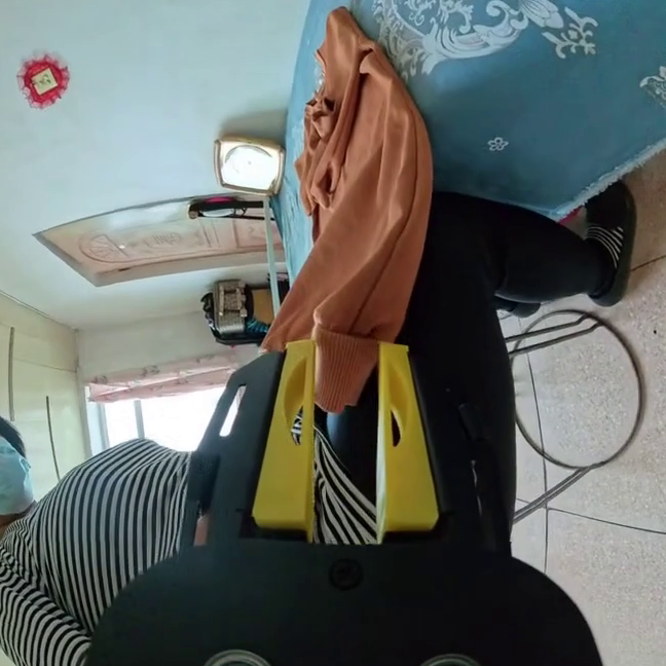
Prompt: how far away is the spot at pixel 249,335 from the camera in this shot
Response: 2445 millimetres.

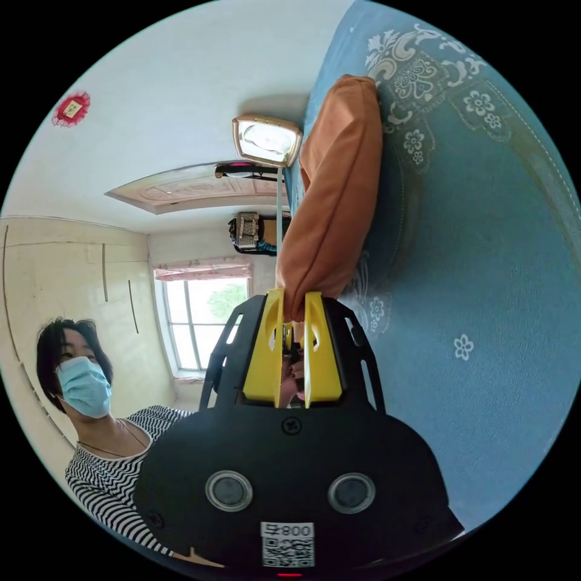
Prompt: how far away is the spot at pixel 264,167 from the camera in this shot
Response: 861 millimetres.

